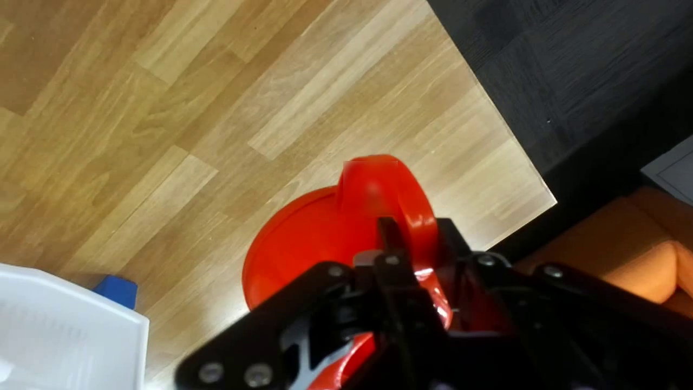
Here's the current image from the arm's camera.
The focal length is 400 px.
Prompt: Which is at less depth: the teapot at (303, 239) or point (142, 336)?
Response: the teapot at (303, 239)

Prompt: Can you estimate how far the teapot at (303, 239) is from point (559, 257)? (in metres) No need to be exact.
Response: ~1.95 m

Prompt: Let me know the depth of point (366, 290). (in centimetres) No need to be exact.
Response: ~12 cm

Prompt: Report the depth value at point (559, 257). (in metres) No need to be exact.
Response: ~1.84 m

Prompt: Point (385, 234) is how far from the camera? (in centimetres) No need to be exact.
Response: ~15 cm

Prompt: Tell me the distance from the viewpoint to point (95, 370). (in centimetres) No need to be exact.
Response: ~27 cm

